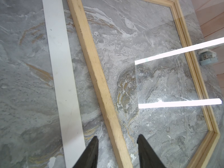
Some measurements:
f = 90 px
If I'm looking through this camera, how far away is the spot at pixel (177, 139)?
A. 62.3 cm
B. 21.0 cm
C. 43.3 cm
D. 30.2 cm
B.
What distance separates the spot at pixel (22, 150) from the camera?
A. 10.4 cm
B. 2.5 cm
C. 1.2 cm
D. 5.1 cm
A.
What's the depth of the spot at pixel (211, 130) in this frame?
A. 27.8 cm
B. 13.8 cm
A.
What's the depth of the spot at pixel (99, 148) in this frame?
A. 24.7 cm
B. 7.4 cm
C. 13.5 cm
C.
